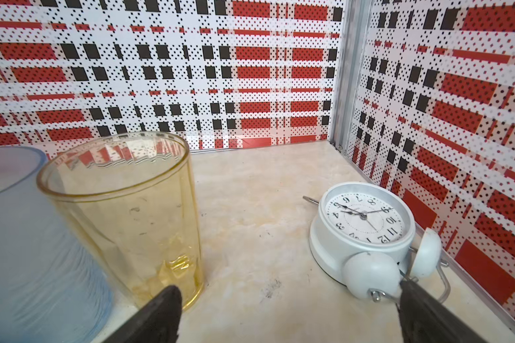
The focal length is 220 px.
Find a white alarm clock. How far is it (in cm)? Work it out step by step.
Position in the image: (364, 228)
Edges: (334, 278), (406, 204)
Size in the image = sqrt((406 - 334)**2 + (278 - 204)**2) = 103 px
Real size ~ 11.4 cm
Depth = focal length * real size / size in the image = 220 * 11.4 / 103 = 24.3 cm
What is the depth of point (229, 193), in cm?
36.3
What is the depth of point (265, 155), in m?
0.470
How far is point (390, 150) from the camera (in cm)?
42.5
